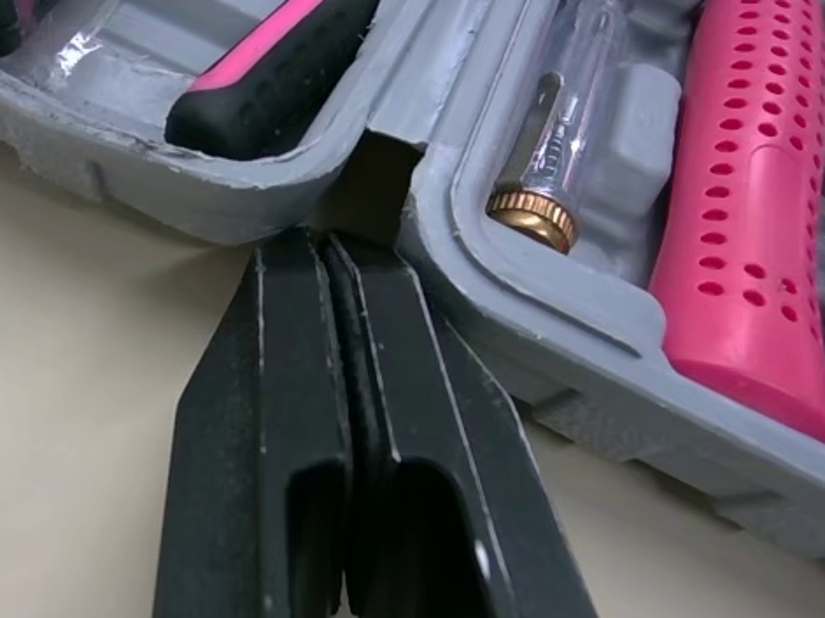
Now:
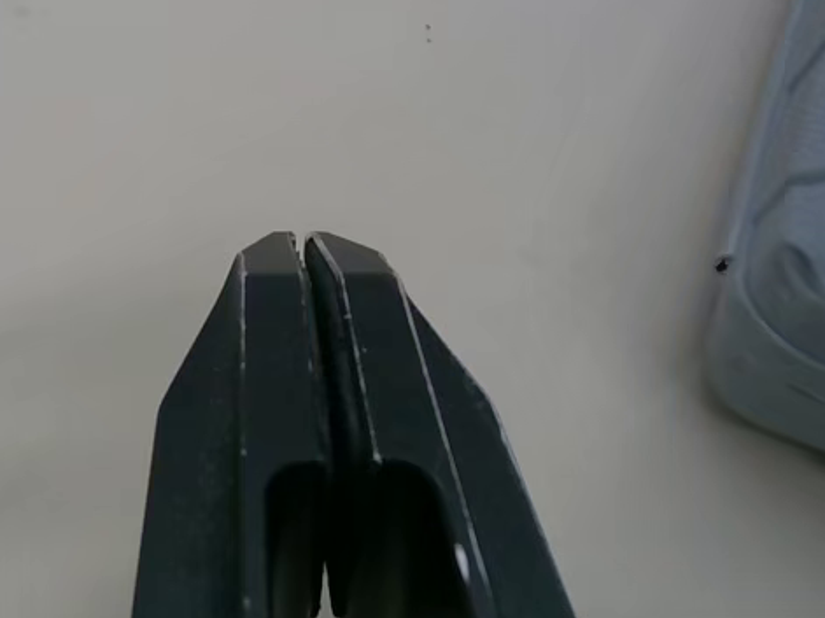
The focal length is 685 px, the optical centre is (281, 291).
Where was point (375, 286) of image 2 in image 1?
on the gripper
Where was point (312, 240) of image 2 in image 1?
on the gripper
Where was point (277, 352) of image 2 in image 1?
on the gripper
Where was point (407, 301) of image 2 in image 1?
on the gripper
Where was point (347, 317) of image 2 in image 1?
on the gripper
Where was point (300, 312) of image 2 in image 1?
on the gripper
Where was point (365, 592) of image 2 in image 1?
on the gripper
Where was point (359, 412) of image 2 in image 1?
on the gripper
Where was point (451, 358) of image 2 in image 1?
on the gripper
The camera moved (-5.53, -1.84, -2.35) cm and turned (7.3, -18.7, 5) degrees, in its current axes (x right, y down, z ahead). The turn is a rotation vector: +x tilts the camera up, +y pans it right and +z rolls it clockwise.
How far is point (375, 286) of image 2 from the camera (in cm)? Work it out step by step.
Match in image 1: it moves with the camera, so can't triangulate
Depth by eye: about 7.2 cm
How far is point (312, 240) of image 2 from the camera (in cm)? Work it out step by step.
Match in image 1: it moves with the camera, so can't triangulate
Depth by eye: about 8.3 cm
